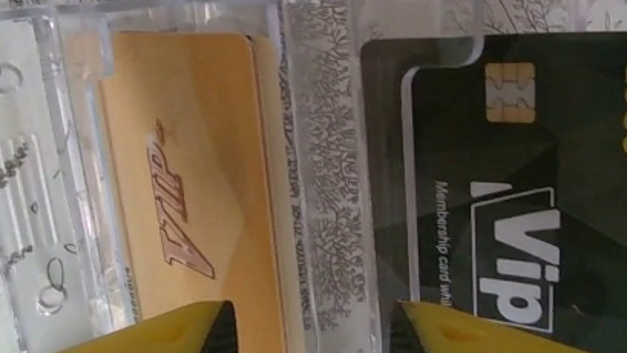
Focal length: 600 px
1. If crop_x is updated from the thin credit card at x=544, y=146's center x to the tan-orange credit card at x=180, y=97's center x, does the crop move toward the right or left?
left
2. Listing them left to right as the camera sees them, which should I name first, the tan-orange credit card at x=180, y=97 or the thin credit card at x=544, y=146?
the tan-orange credit card
